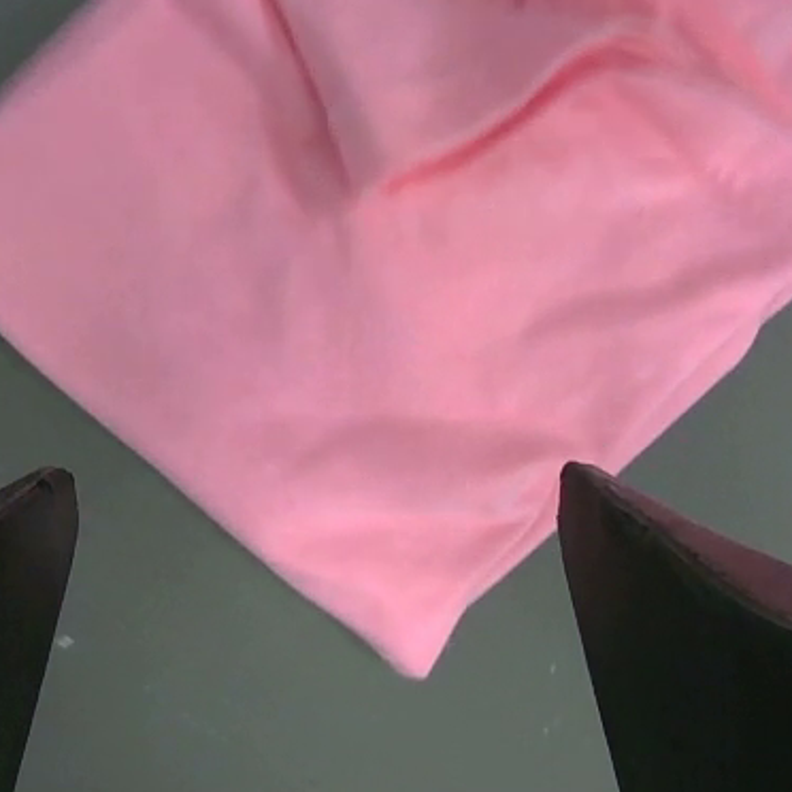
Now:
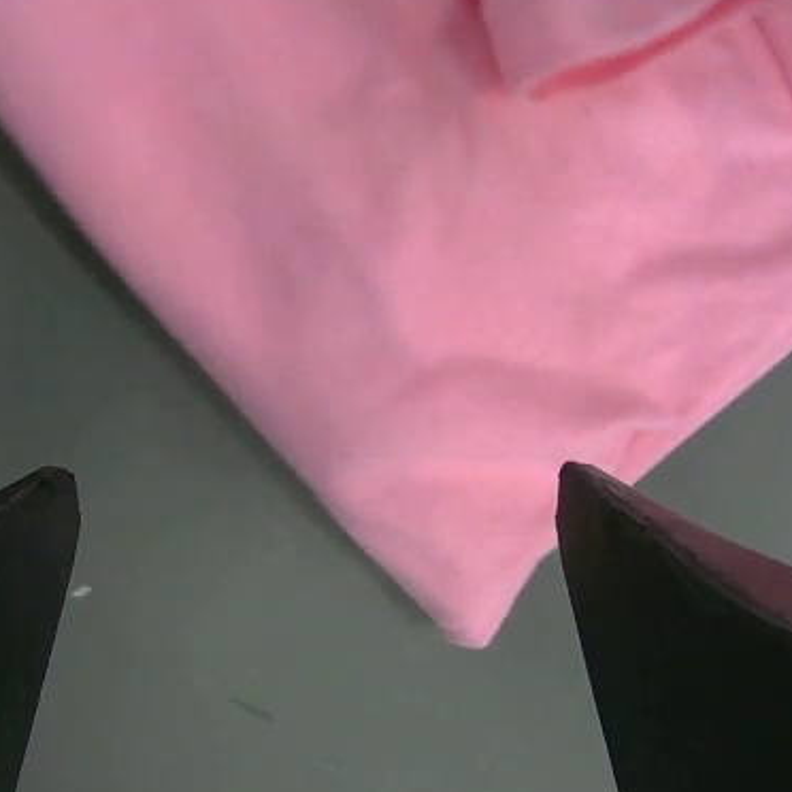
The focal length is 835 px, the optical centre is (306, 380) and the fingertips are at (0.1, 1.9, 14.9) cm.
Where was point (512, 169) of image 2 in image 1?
[388, 251]
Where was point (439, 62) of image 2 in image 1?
[306, 168]
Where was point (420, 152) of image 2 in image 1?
[295, 249]
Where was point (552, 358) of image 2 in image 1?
[457, 412]
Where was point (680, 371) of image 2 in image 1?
[593, 411]
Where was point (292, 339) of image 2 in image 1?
[205, 420]
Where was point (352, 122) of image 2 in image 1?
[230, 235]
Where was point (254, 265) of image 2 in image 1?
[164, 363]
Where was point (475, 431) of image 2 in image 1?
[389, 484]
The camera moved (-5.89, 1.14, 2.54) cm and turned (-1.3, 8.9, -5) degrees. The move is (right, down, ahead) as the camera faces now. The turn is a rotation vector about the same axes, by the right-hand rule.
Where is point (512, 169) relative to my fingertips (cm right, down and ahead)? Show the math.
Same point in image 1: (388, 251)
Lens distortion: small
Corrected for the turn = (388, 251) rotated by (1.3, -8.9, 5) degrees = (270, 234)
Disparity in x = 270 − 512 = -242 px
Pixels from centre = 270 − 306 = -36 px
Depth = (focal length × move right − pixels from centre × move ahead) / disparity = (835 × (-5.89) − (-36) × 2.54) / (-242) = (-4918.15 − (-91.44)) / (-242) = -4826.71 / (-242) = 19.9 cm
Right of the camera = (x − centre x) × depth / focal length = (512 − 306) × 19.9 / 835 = 4.9 cm
Down from the camera = (y − centre y) × depth / focal length = (169 − 380) × 19.9 / 835 = -5.0 cm
Offset = (right, down, depth) − fingertips = (4.9, -5.0, 19.9) − (0.1, 1.9, 14.9) = (4.8, -6.9, 5.0) cm
Is that point where the fingertips would close? no
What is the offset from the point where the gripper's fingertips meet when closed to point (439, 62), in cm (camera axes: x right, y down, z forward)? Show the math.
Same point in image 1: (306, 168)
Lens distortion: small
Corrected for the turn = (306, 168) rotated by (1.3, -8.9, 5) degrees = (195, 140)
Disparity in x = 195 − 439 = -244 px
Pixels from centre = 195 − 306 = -111 px
Depth = (focal length × move right − pixels from centre × move ahead) / disparity = (835 × (-5.89) − (-111) × 2.54) / (-244) = (-4918.15 − (-281.94)) / (-244) = -4636.21 / (-244) = 19.0 cm
Right of the camera = (x − centre x) × depth / focal length = (439 − 306) × 19.0 / 835 = 3.0 cm
Down from the camera = (y − centre y) × depth / focal length = (62 − 380) × 19.0 / 835 = -7.2 cm
Offset = (right, down, depth) − fingertips = (3.0, -7.2, 19.0) − (0.1, 1.9, 14.9) = (2.9, -9.1, 4.1) cm
Is that point where the fingertips would close? no
